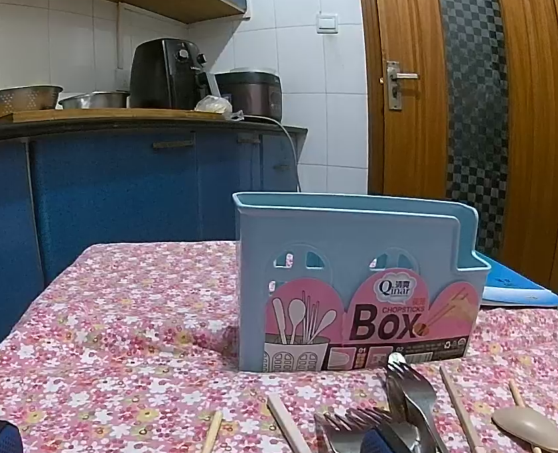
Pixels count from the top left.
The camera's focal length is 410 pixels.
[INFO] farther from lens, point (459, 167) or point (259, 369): Point (459, 167).
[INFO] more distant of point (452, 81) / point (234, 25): Point (234, 25).
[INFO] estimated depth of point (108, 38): 1.30 m.
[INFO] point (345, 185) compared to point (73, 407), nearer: Point (73, 407).
